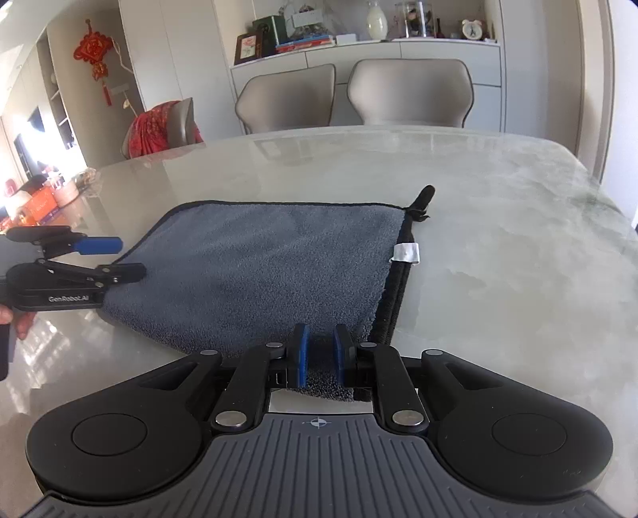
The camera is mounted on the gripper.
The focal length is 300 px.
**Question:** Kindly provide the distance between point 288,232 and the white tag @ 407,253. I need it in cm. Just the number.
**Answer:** 10.3

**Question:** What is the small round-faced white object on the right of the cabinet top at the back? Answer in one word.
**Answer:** Clock

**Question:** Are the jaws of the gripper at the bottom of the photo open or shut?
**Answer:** The jaws are open, with a gap between them.

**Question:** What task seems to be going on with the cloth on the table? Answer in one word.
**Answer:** Folding

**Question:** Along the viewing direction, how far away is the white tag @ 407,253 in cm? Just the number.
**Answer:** 20.8

